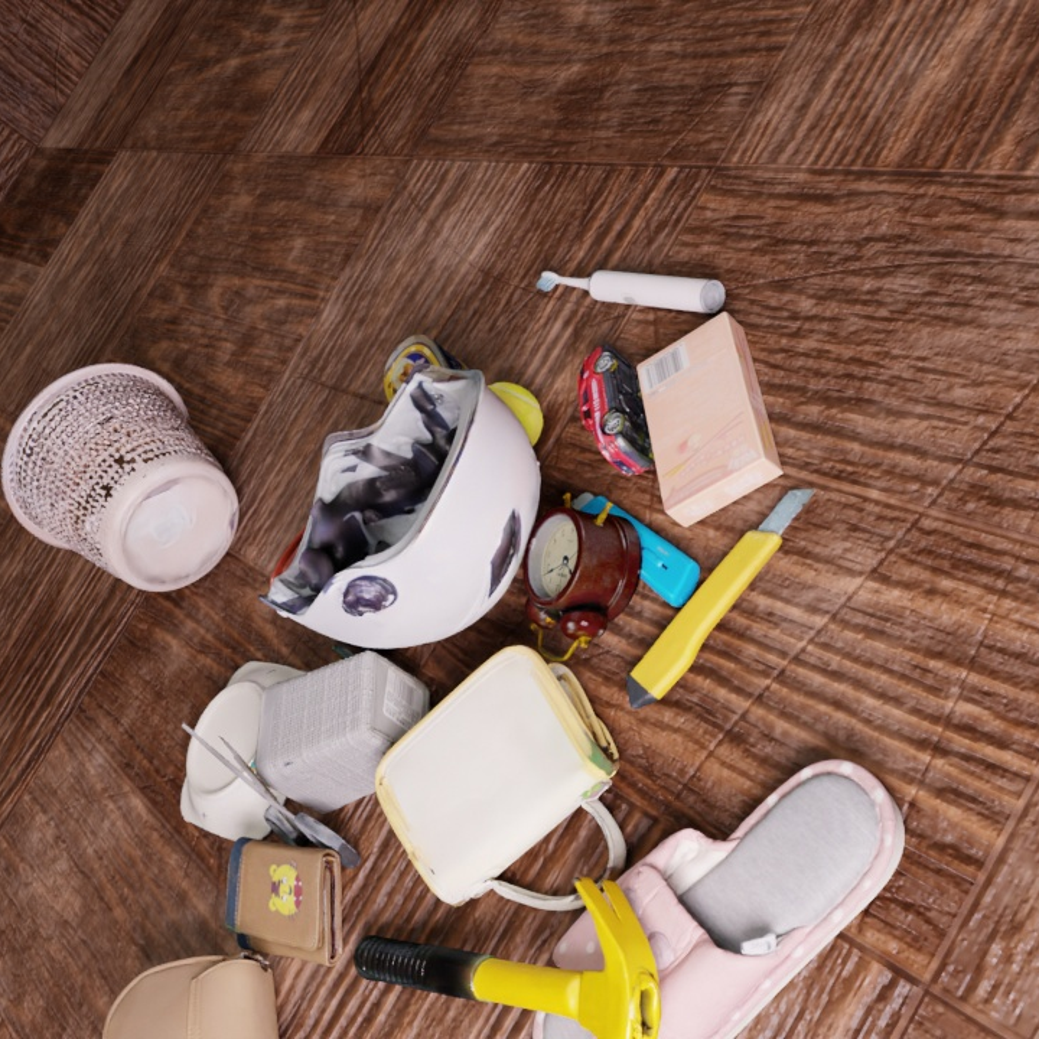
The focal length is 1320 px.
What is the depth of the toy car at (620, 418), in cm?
103.8
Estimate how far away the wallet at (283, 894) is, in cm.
103.9
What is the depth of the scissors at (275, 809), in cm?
103.3
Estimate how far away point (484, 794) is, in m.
0.887
